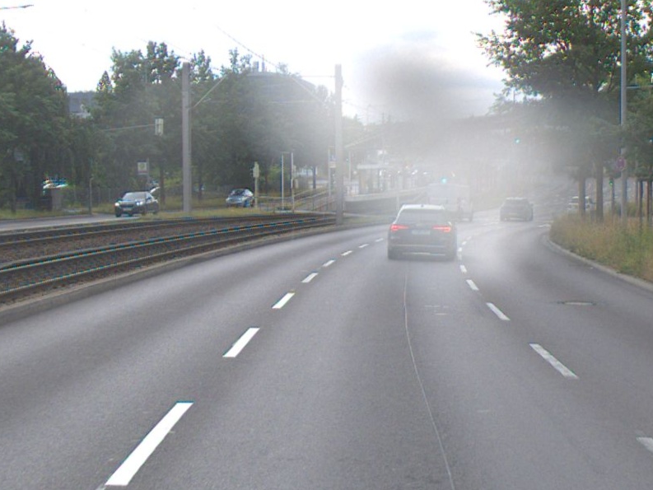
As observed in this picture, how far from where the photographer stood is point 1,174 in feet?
258

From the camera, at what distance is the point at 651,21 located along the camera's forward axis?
4677 centimetres

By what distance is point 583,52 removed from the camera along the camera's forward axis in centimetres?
4459

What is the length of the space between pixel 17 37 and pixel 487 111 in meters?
39.4

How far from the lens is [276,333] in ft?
51.0

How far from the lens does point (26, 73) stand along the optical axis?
78120mm

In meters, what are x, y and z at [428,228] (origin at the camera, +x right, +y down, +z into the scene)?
(2.60, -0.40, 33.82)

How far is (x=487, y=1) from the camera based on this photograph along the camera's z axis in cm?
4916

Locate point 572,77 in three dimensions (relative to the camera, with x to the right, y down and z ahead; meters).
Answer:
(9.34, -6.08, 49.89)

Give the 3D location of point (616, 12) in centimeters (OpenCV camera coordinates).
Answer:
(1021, -779, 4615)

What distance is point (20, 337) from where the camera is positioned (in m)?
14.6

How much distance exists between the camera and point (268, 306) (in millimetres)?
19300

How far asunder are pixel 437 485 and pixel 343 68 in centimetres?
5950

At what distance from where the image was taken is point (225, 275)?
2600 cm
